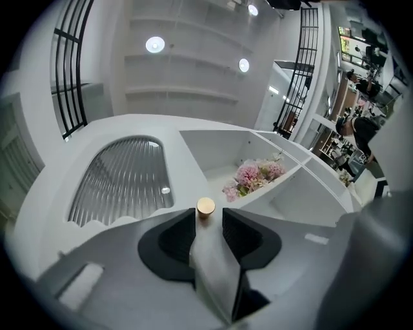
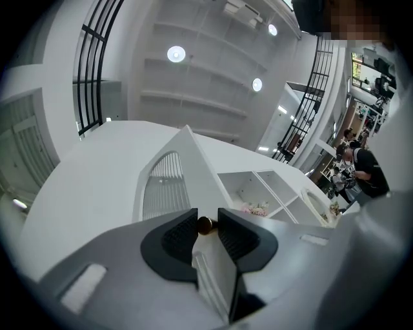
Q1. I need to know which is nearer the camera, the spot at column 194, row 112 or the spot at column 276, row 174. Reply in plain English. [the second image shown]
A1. That's the spot at column 276, row 174.

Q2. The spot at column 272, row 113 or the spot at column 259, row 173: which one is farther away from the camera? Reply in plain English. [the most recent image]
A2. The more distant is the spot at column 272, row 113.

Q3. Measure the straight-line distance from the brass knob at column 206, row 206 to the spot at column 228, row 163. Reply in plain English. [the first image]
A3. It's about 49.8 centimetres.

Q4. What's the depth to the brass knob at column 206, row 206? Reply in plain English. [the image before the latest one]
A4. The camera is 10.4 centimetres from the brass knob at column 206, row 206.

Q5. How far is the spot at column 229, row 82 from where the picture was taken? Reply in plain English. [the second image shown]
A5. 323.9 centimetres or so.

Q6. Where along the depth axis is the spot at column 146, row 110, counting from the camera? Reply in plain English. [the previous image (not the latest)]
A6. Somewhere near 305.8 centimetres.

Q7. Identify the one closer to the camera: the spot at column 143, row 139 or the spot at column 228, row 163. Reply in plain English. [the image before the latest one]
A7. The spot at column 143, row 139, it seems.

